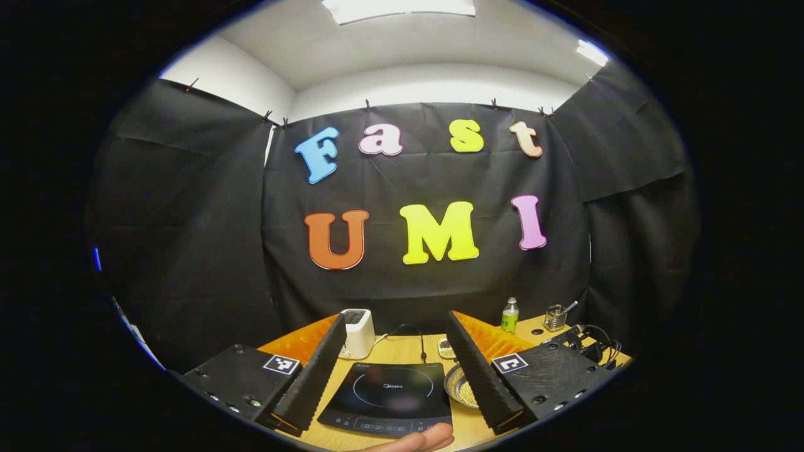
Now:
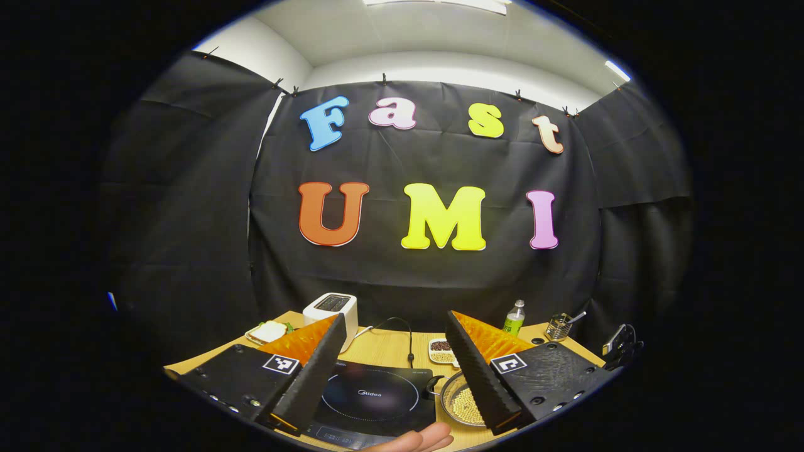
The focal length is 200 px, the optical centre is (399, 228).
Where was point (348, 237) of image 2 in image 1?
[355, 260]
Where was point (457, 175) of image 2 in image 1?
[445, 192]
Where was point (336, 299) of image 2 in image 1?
[352, 314]
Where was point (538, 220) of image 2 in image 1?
[525, 223]
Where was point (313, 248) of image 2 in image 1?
[325, 272]
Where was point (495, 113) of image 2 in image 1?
[474, 127]
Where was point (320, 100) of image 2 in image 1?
[311, 132]
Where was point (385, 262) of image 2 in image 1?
[391, 278]
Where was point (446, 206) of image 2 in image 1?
[439, 222]
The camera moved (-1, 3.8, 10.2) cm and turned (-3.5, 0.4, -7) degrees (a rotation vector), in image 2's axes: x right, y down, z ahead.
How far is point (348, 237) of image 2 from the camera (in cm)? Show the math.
In image 1: (355, 260)
Lens distortion: small
Without the rotation = (355, 260) rotated by (3.5, -0.4, 7) degrees = (351, 242)
Shift in y = 242 − 237 = 5 px, too small to triangulate
Estimated depth ≈ 78.5 cm
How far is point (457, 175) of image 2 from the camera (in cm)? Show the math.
In image 1: (445, 192)
Lens distortion: too large to triangulate
Estimated depth ≈ 78.1 cm
